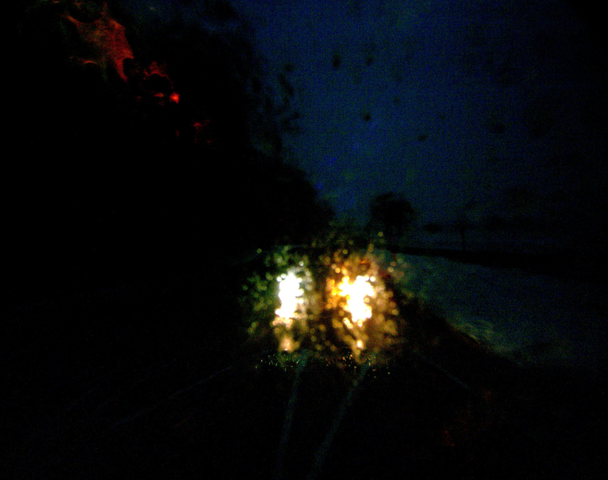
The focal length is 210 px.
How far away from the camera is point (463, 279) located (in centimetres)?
625

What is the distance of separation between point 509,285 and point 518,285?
159 mm

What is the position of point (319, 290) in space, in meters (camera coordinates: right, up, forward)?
(0.25, -0.84, 3.69)

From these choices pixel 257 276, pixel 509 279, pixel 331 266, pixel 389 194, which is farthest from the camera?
pixel 389 194

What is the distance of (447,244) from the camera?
23.7 m

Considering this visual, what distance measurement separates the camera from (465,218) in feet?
27.9

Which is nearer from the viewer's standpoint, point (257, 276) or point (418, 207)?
point (257, 276)

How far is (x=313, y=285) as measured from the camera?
3.85 meters

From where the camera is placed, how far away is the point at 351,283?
383 cm

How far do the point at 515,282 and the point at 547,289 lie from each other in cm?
75

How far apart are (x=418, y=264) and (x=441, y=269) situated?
1539 millimetres

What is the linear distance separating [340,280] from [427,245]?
86.6 ft

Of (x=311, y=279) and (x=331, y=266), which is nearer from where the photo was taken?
(x=311, y=279)

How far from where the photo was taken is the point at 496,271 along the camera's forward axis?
7.79 metres

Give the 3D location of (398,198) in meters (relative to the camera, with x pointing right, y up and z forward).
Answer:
(20.80, 9.82, 47.71)

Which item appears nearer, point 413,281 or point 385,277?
point 413,281

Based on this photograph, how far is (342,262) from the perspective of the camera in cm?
576

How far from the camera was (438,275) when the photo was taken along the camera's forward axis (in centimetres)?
725

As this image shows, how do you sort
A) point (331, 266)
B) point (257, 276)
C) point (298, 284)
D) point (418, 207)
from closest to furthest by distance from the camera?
point (298, 284)
point (331, 266)
point (257, 276)
point (418, 207)

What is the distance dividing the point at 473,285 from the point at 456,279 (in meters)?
0.85

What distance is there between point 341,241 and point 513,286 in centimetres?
3648

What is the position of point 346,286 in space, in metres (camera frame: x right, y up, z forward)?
(0.73, -0.78, 3.80)

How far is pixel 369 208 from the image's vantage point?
176 ft
